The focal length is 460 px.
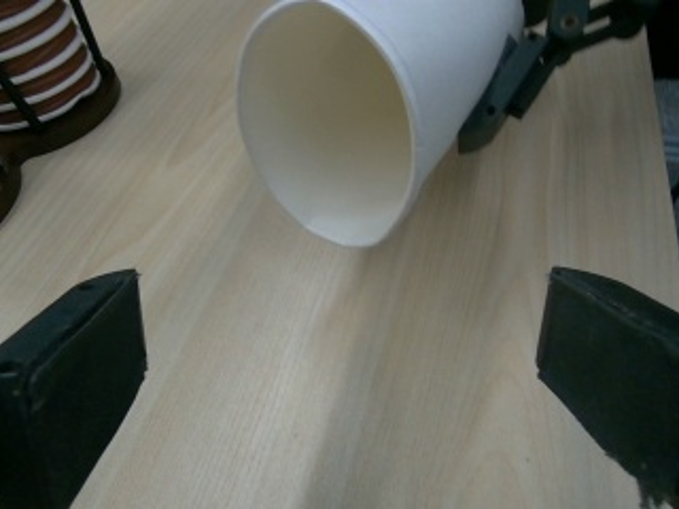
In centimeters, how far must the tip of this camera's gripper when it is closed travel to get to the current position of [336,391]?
7.7

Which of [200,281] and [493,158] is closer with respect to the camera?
[200,281]

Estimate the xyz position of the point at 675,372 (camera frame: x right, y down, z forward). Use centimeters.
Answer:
(4.5, 1.6, 6.5)

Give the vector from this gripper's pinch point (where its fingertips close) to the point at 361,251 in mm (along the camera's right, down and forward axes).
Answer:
(9, -9, 103)

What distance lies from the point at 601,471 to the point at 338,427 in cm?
8.7

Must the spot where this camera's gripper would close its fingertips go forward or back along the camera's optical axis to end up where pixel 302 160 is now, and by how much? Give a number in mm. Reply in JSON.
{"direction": "forward", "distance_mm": 51}

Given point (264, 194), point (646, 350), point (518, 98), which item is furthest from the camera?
point (264, 194)

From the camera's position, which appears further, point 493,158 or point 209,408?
point 493,158

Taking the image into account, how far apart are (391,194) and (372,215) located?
0.010 metres

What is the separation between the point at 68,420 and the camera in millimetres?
64

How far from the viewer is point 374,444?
0.540 feet

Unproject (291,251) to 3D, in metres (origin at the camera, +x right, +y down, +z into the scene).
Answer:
(-0.023, -0.002, 0.220)

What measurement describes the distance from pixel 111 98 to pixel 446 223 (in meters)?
0.238

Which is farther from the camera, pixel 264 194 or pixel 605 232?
pixel 264 194

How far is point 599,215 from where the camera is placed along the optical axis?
8.69 inches

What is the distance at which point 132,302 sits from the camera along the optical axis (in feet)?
0.280

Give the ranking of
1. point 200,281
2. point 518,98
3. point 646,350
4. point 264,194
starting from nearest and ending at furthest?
point 646,350 < point 518,98 < point 200,281 < point 264,194

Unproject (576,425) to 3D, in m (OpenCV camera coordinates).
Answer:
(0.082, 0.059, 0.166)

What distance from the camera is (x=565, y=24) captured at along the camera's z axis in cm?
15.4

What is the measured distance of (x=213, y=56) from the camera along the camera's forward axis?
33.6 cm

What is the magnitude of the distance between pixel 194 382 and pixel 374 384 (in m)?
0.072

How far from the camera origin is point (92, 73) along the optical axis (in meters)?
0.293

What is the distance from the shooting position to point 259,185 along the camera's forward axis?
0.248 metres

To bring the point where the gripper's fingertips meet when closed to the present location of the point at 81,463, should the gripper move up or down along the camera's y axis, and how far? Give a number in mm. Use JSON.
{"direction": "down", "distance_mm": 25}

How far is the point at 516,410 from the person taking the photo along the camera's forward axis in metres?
0.170

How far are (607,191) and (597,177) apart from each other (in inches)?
0.40

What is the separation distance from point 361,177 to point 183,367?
0.346 ft
